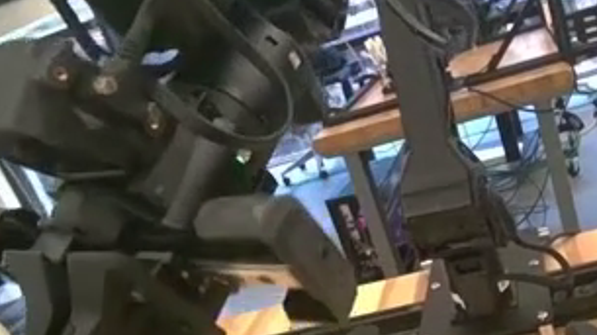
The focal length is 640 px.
<question>Please compute the straight-line distance between the spot at (x=171, y=116) and the spot at (x=539, y=4).
a. 1540mm
b. 1073mm
c. 747mm
d. 2212mm</question>
<answer>d</answer>
<question>How far from the spot at (x=128, y=243) is the spot at (x=588, y=40)?
a. 1320mm
b. 859mm
c. 2028mm</question>
<answer>c</answer>
<question>I'd like the distance from the camera to the spot at (x=26, y=263).
a. 541mm
b. 251mm</question>
<answer>b</answer>
<question>What's the range from the camera to the spot at (x=171, y=116)?
a. 1185mm
b. 252mm
c. 547mm
d. 116mm</question>
<answer>b</answer>
<question>Depth check: which is nearer the camera, the spot at (x=155, y=181) or the spot at (x=539, y=4)?
a. the spot at (x=539, y=4)
b. the spot at (x=155, y=181)</question>
<answer>b</answer>
<question>What distance separates the spot at (x=124, y=310) from the camera?
a. 457mm
b. 1757mm
c. 233mm
d. 896mm</question>
<answer>c</answer>
<question>Could you work out the distance between the spot at (x=155, y=181) and the spot at (x=124, y=310)?
a. 101mm
b. 48mm</question>
<answer>b</answer>
<question>Determine whether the spot at (x=588, y=40) is positioned at a distance of less than 5000mm from the camera.
a. No
b. Yes</question>
<answer>b</answer>
